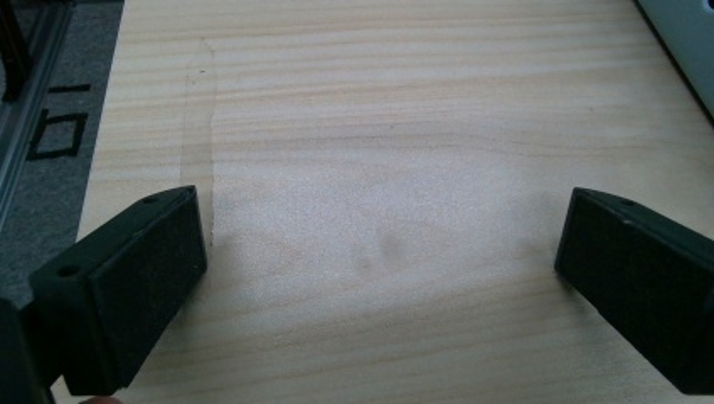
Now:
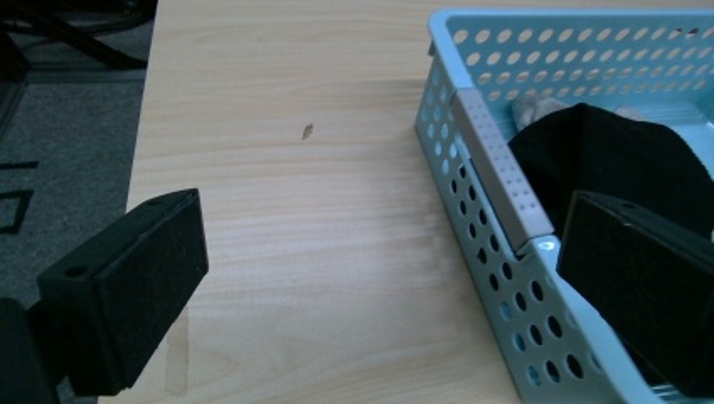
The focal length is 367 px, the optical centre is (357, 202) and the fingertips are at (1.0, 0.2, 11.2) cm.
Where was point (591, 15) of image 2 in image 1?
out of view
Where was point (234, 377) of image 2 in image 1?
[292, 276]
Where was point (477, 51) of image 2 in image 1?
out of view
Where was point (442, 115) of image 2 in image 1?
out of view
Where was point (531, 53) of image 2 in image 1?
out of view
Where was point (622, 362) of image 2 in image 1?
out of view
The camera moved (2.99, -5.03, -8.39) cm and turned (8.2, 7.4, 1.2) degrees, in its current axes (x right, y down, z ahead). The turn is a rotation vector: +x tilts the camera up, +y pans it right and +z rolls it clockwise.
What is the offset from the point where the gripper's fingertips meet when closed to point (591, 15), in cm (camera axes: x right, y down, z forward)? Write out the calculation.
Match in image 1: out of view, so can't triangulate
Depth by eye ≈ 23.0 cm
Right of the camera ≈ 14.9 cm
Down from the camera ≈ -11.8 cm
Offset = (right, down, depth) - fingertips = (14.9, -11.8, 23.0) - (1.0, 0.2, 11.2) = (13.9, -12.0, 11.8) cm
If I closed now, would that point be between the fingertips? no
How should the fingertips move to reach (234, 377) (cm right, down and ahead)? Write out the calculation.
Match in image 1: (292, 276)
Lens distortion: small
Corrected for the turn = (292, 276) rotated by (-8.2, -7.4, -1.2) degrees = (240, 338)
Disparity in y = 338 - 377 = -39 px
Pixels from centre = 338 - 202 = 136 px
Depth = (focal length × move down - pixels from centre × move ahead) / disparity = (367 × (-5.03) - 136 × (-8.39)) / (-39) = (-1846.01 - (-1141.04)) / (-39) = -704.97 / (-39) = 18.1 cm
Right of the camera = (x - centre x) × depth / focal length = (234 - 357) × 18.1 / 367 = -6.1 cm
Down from the camera = (y - centre y) × depth / focal length = (377 - 202) × 18.1 / 367 = 8.6 cm
Offset = (right, down, depth) - fingertips = (-6.1, 8.6, 18.1) - (1.0, 0.2, 11.2) = (-7.1, 8.4, 6.9) cm
If I closed now, would that point be between the fingertips? no
